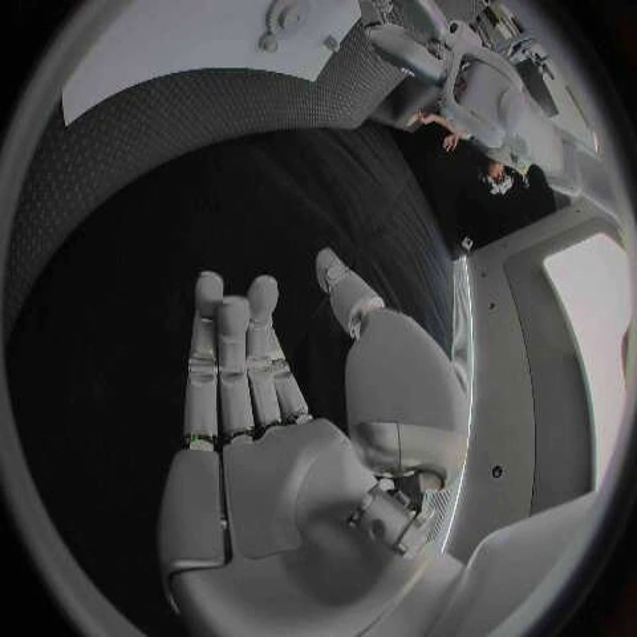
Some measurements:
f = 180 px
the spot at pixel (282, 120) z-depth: 29.8 cm
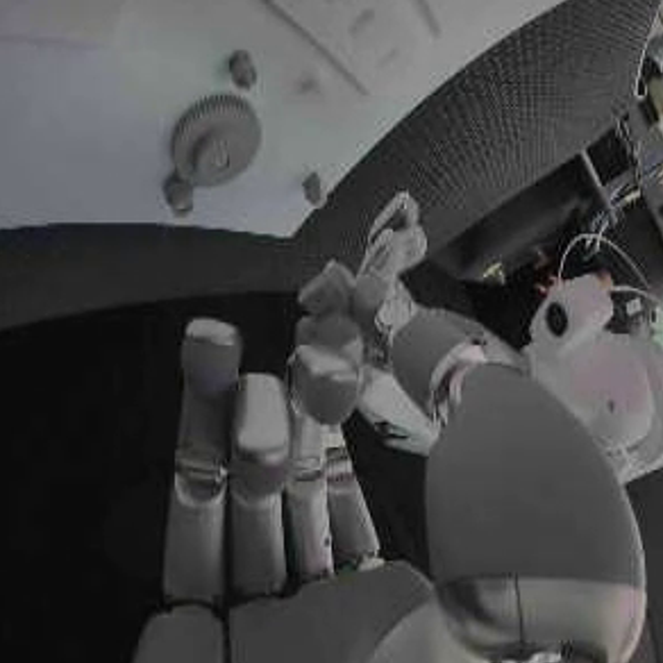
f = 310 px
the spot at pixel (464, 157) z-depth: 38.0 cm
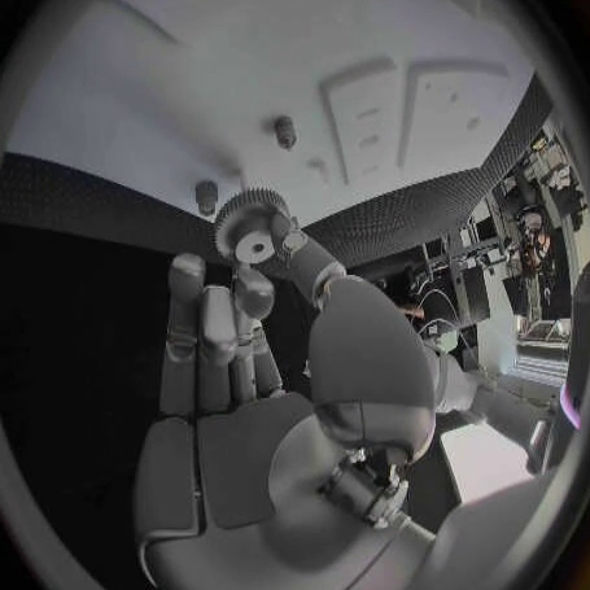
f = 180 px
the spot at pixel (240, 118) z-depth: 9.3 cm
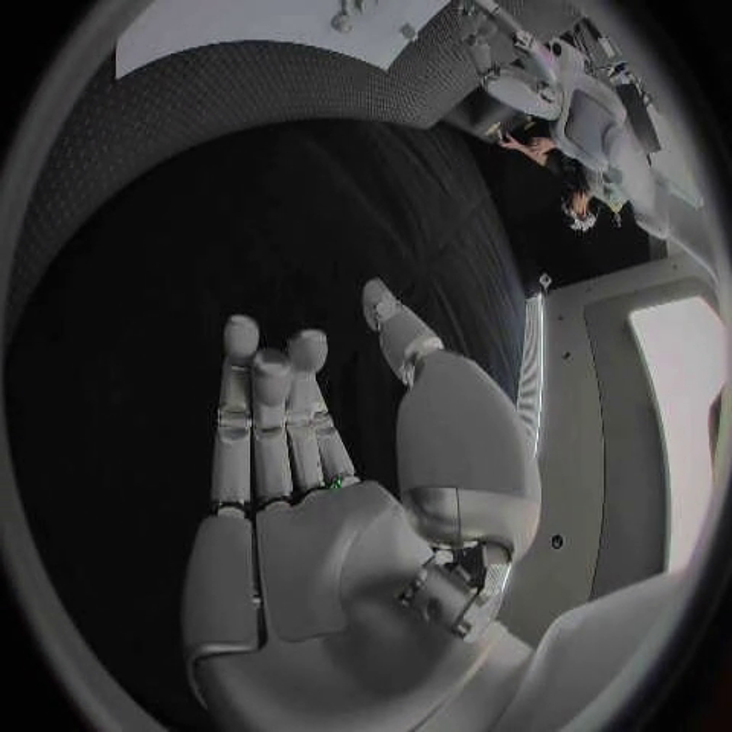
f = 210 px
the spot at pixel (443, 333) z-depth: 107.7 cm
